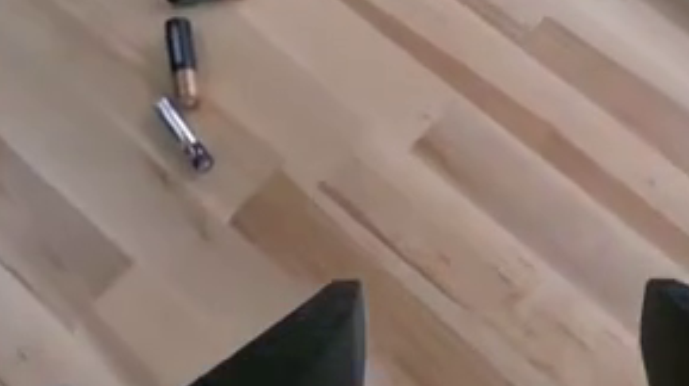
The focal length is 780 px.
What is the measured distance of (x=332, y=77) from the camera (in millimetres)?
428

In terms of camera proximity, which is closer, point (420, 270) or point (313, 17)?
point (420, 270)

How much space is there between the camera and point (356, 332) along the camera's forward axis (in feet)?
0.30

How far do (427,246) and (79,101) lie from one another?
0.20m

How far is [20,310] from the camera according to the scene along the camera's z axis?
0.40 metres

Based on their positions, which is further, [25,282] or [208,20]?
[208,20]

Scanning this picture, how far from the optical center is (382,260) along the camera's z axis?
0.40 meters

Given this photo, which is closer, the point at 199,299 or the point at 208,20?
the point at 199,299

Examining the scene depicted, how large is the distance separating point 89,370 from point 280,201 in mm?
121

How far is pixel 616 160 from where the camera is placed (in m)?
0.40

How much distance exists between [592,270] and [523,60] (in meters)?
0.12

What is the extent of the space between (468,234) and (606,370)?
0.317 ft

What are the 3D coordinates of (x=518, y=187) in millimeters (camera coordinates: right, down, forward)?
(93, -3, 402)

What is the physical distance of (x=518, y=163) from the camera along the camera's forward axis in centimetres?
40.6

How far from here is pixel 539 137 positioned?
41.0 centimetres

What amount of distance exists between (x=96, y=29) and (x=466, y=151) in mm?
216

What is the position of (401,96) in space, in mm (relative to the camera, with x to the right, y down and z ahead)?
(33, -53, 422)

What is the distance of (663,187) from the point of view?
15.61 inches

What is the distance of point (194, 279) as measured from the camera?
0.40 metres

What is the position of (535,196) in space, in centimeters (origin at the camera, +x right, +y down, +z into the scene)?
(10.2, 0.2, 40.0)

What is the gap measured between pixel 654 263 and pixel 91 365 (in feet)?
0.93
